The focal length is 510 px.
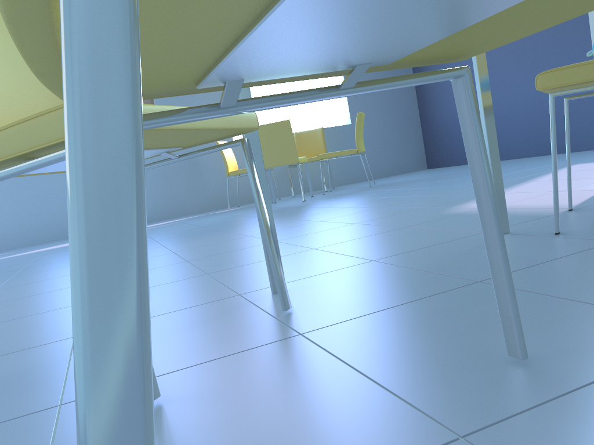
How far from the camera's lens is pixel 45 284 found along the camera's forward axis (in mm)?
1943

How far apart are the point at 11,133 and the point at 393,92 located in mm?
6121

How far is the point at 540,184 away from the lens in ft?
7.83

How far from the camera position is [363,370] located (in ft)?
2.06

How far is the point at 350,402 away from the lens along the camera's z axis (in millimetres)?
549

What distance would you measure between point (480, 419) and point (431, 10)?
0.36m

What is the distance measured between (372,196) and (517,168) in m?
1.14

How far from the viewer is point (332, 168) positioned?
612 cm

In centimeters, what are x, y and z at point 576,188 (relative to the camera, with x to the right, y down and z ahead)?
(109, -13, 201)

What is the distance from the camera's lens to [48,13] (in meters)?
0.22

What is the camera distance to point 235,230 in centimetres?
278

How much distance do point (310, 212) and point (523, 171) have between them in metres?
1.45

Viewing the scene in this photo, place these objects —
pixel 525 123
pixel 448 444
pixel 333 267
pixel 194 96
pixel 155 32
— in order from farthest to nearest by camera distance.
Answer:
pixel 194 96 > pixel 525 123 > pixel 333 267 > pixel 448 444 > pixel 155 32

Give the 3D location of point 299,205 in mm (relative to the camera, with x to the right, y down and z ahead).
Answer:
(15, -125, 3893)

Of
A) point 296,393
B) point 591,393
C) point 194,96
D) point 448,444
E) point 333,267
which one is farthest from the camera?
point 194,96

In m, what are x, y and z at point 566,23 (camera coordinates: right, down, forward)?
(2.29, -1.69, 4.37)

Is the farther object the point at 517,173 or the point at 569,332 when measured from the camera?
the point at 517,173

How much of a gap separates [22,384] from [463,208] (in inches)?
64.5

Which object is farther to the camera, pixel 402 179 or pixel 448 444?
pixel 402 179

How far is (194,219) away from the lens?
459 centimetres

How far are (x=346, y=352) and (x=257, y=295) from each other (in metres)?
0.46

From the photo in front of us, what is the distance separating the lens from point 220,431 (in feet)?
1.76
